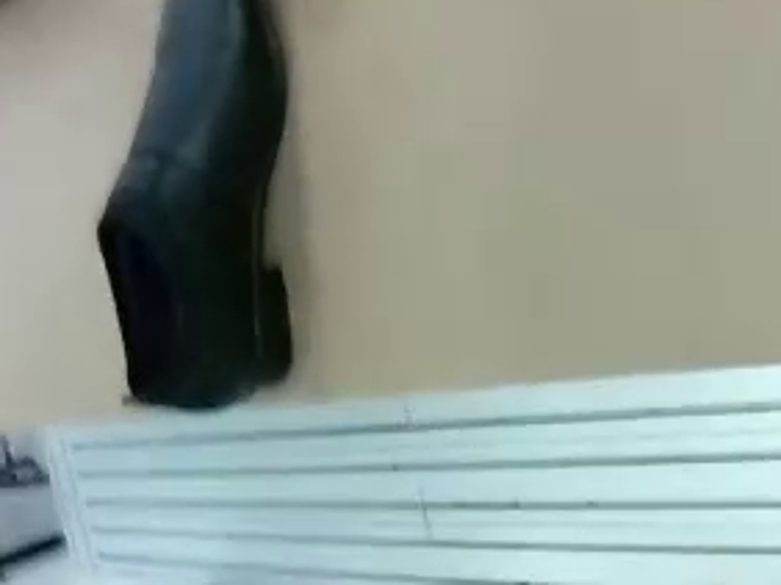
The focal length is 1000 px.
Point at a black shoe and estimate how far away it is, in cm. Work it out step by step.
Position in the image: (198, 289)
Edges: (124, 169), (274, 166)
Size in pixels = sqrt((274 - 124)**2 + (169 - 166)**2) = 150 px
True size ~ 8.4 cm
Distance from the camera = focal length * true size / size in pixels = 1000 * 8.4 / 150 = 56.0 cm
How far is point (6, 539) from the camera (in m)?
2.780
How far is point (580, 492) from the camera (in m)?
0.667
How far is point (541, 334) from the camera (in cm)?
49.0
